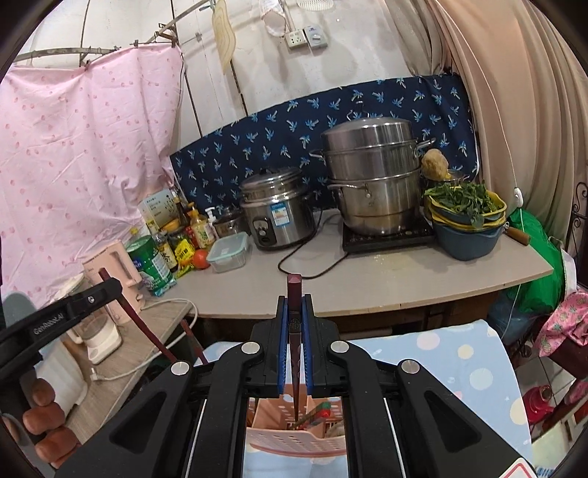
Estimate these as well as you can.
Q: Which sits closer to the camera, the point at (254, 136) or the point at (208, 204), in this frame?
A: the point at (254, 136)
Q: Please tell me the depth of the point at (254, 199) as seen from the camera. Answer in centimeters.
A: about 74.7 centimetres
Q: distance camera the point at (171, 146)
Answer in centimeters.
A: about 103.9 centimetres
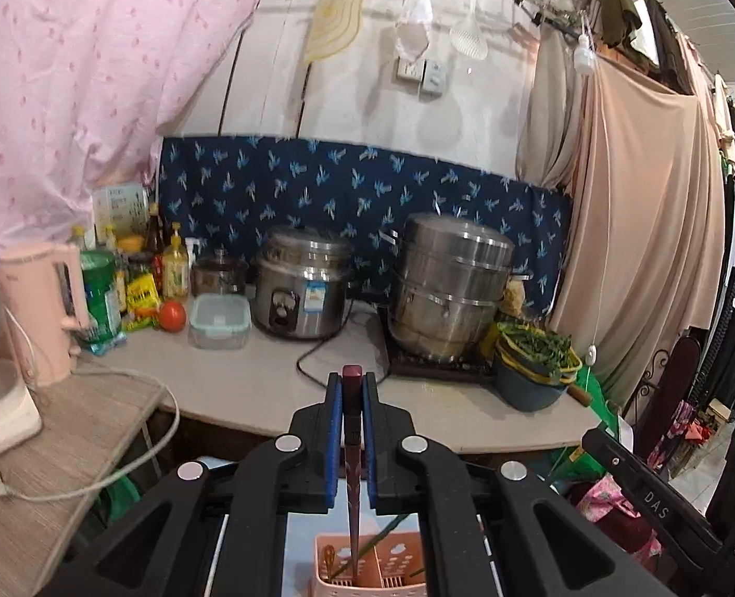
Q: Which sits closer to the camera, the point at (222, 424) or the point at (260, 472), in this frame?
A: the point at (260, 472)
Q: Please tell me the depth of the point at (406, 544) as seen from the camera. Answer in centimeters.
A: about 26.8 centimetres
Q: distance camera the point at (602, 171)
Answer in centimeters.
A: about 80.6 centimetres
